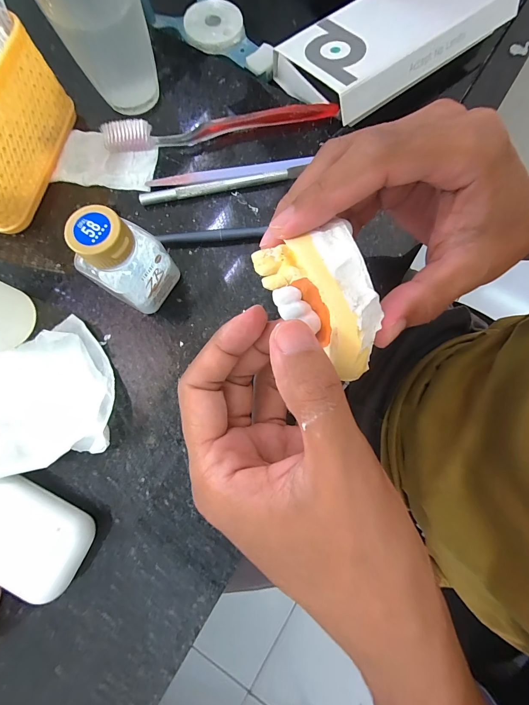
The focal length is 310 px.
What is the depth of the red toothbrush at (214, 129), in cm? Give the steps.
Edges: (103, 137), (337, 116)
Physical size across the view: about 19.0 cm
Size in the image = sqrt((337 - 103)^2 + (137 - 116)^2) = 235 px
Depth = focal length * physical size / size in the image = 310 * 19.0 / 235 = 25.1 cm
